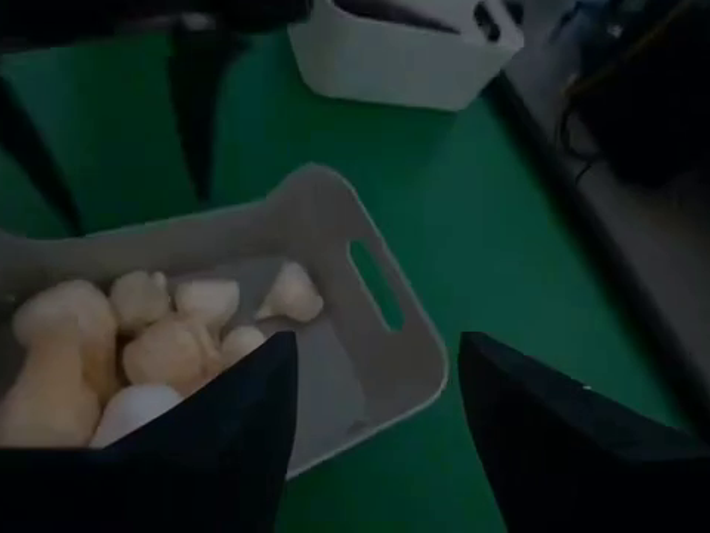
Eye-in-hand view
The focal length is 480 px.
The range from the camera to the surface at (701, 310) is 73.9 in.
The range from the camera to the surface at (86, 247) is 9.2 in.
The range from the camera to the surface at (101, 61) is 13.6 in.
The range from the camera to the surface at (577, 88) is 88.1 in.
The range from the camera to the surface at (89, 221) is 11.0 in.
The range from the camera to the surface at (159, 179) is 12.4 in.
